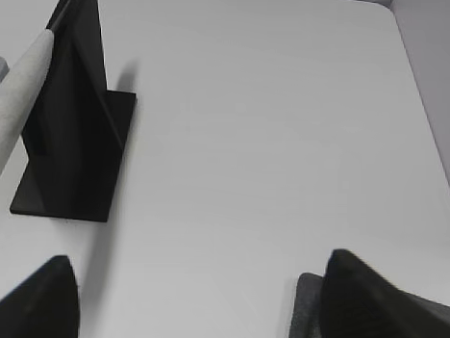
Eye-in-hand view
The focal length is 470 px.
remaining TCP advance to the stand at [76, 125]? Reply in plain English.
Estimated 10.4 inches.

How far is the knife from the end of the gripper fingers? Reply in plain English.
Looks like 7.0 inches.

Check: the stand lies to the left of the end effector?
Yes.

